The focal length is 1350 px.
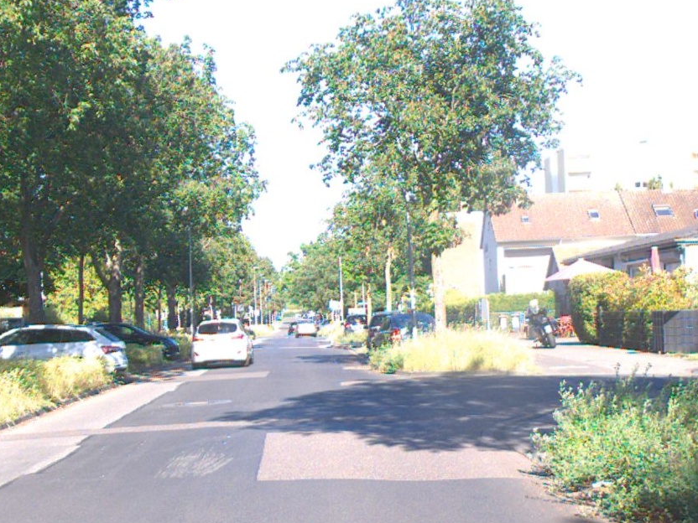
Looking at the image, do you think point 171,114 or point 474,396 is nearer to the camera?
point 474,396

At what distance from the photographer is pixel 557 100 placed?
1411 inches

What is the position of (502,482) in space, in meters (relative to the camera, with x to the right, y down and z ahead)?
(1.37, 1.88, 12.09)

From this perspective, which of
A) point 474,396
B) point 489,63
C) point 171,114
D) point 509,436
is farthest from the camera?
point 171,114

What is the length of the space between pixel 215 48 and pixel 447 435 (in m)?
27.3

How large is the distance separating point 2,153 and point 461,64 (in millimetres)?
11614

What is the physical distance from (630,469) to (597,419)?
7.04 feet

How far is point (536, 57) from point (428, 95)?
9.18ft

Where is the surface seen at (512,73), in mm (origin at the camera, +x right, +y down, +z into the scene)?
(4113, -4545, 34479)

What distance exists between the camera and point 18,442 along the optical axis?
17997 mm

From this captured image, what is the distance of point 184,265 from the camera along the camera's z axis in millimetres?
74087

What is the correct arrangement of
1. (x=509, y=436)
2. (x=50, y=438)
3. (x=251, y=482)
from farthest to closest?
1. (x=50, y=438)
2. (x=509, y=436)
3. (x=251, y=482)

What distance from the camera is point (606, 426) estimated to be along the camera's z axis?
1228cm

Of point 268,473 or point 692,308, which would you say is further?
point 692,308

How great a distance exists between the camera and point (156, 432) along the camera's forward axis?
18339 millimetres

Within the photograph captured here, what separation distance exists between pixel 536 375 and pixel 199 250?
158ft

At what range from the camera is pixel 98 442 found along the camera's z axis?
678 inches

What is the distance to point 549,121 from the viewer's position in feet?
111

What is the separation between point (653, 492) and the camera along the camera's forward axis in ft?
31.5

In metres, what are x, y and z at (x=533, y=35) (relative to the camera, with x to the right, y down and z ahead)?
(4.49, -5.26, 33.35)

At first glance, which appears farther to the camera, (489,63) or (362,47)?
(362,47)

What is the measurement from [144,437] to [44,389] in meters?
8.79

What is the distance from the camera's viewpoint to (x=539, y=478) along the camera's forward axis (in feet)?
41.1
